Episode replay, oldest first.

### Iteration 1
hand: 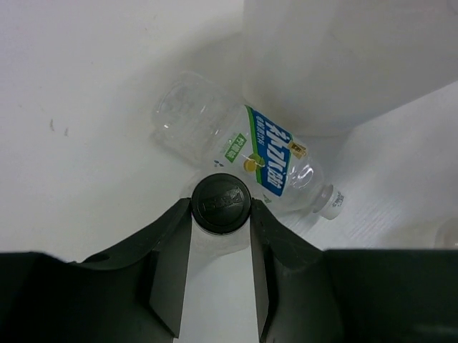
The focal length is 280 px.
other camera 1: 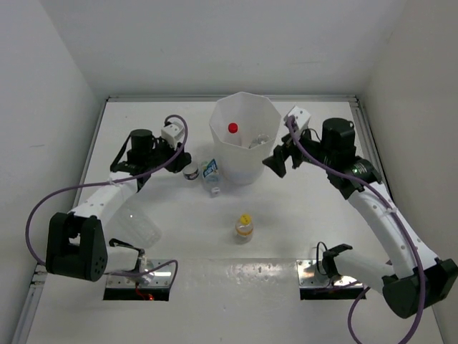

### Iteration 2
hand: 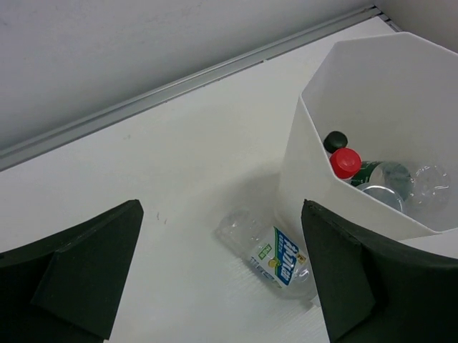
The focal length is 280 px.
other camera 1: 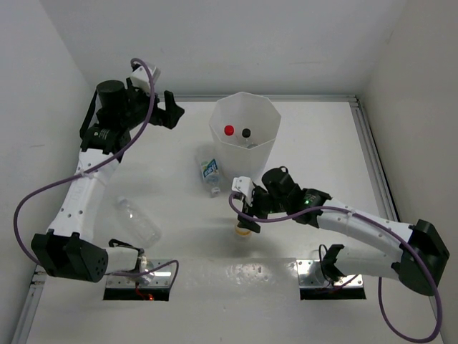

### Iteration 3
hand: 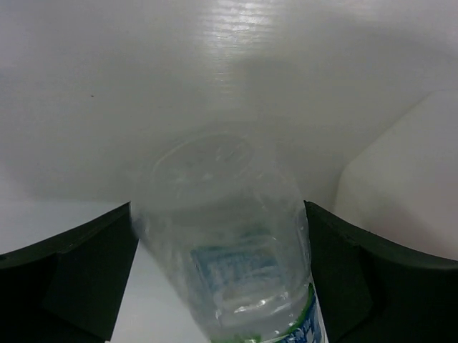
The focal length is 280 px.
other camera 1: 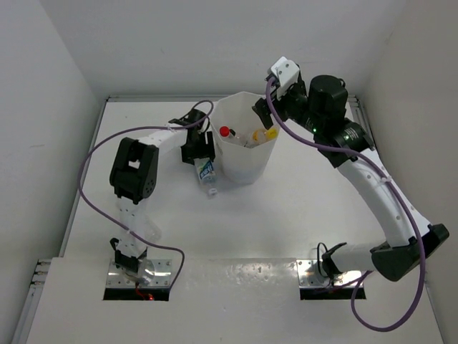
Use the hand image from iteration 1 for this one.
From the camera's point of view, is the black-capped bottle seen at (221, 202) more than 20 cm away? no
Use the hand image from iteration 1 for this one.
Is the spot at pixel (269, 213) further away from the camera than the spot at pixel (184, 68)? no
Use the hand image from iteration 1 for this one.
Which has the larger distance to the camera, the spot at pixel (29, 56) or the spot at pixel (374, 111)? spot at pixel (29, 56)
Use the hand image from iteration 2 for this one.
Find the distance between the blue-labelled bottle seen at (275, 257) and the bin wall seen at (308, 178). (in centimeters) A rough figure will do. 17
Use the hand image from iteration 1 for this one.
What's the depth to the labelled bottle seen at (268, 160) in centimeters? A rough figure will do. 24
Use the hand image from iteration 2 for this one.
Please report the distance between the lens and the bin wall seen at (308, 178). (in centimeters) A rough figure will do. 29
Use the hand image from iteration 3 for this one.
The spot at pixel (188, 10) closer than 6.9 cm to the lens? no
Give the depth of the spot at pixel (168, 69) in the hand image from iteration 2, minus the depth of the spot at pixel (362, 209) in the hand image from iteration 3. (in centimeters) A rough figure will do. 48
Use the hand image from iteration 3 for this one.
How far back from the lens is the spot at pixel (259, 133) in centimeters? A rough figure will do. 14
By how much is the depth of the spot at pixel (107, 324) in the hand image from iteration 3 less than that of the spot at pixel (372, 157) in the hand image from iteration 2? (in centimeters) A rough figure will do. 32
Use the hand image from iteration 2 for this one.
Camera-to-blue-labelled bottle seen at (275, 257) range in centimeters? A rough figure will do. 41
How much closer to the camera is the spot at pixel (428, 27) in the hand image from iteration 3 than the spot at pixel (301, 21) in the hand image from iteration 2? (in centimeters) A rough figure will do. 59
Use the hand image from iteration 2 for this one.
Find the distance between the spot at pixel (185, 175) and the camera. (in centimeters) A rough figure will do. 53
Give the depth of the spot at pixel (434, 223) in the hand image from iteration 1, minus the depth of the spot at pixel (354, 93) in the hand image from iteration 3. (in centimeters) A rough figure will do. 17
